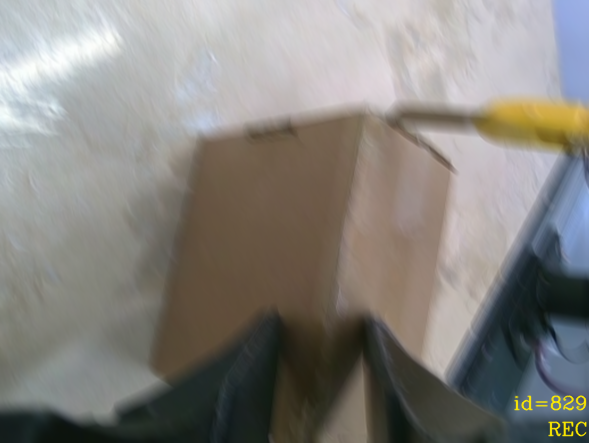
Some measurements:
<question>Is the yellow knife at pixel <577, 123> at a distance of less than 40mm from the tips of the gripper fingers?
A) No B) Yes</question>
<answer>A</answer>
